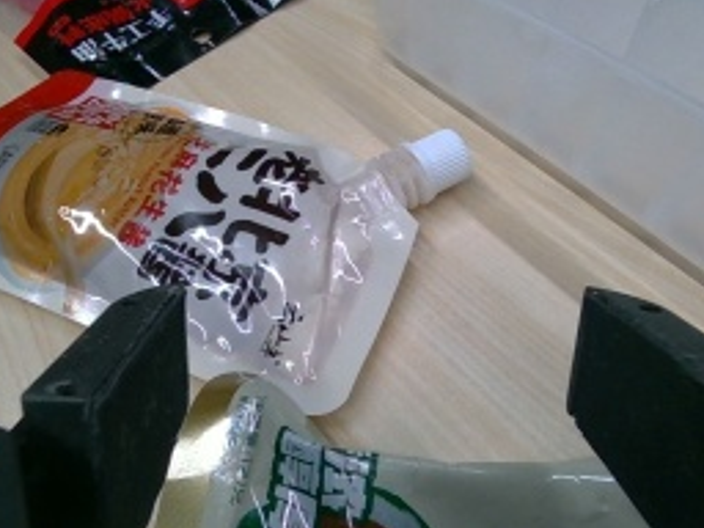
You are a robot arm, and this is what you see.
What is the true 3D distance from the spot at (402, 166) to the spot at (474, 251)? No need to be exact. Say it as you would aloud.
three centimetres
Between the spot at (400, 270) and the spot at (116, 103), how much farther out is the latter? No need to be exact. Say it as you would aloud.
five centimetres
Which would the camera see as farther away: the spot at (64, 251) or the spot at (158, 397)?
the spot at (64, 251)
